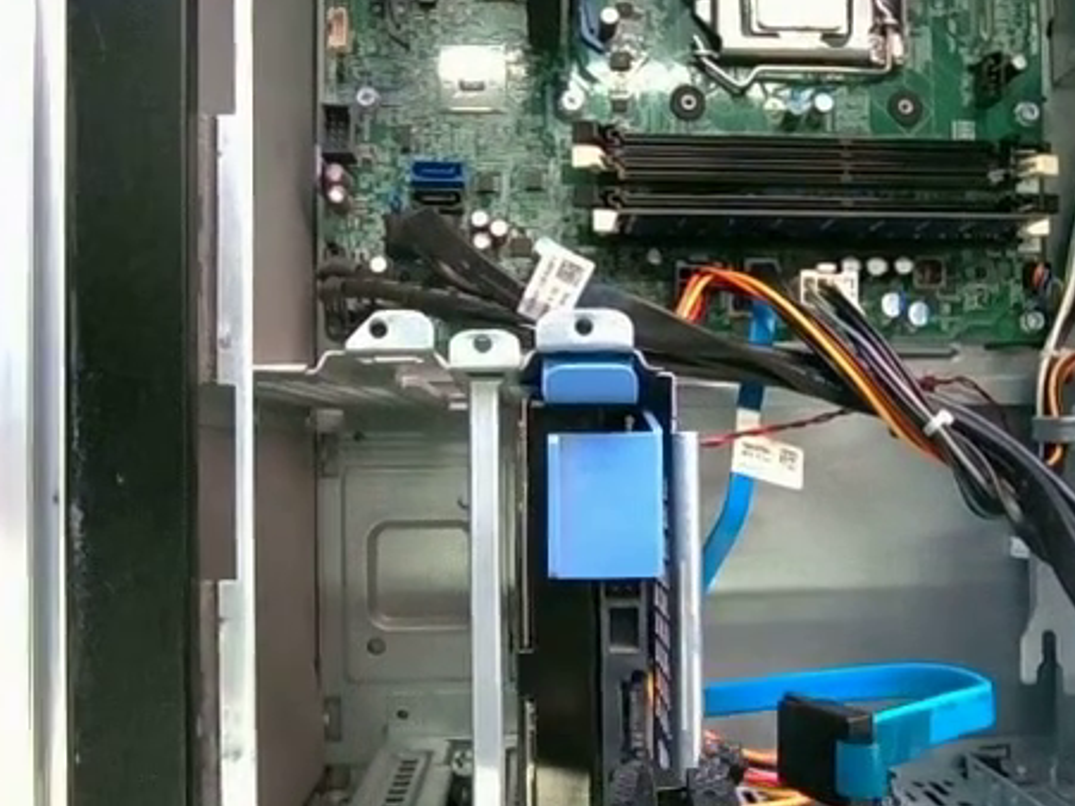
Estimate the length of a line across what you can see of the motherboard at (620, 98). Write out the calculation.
Actual size ≈ 24.3 cm
Edge pixels: (322, 98), (1042, 98)
Size in pixels = 1042 - 322 = 720 px
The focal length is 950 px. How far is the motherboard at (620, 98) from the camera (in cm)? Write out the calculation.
Distance = focal length * actual size / size in pixels = 950 * 24.3 / 720 = 32.1 cm
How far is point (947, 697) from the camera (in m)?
0.199
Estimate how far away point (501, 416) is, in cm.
17.4
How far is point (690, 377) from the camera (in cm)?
25.9
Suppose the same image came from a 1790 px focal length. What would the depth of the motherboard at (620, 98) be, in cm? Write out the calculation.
Distance = focal length * actual size / size in pixels = 1790 * 24.3 / 720 = 60.4 cm
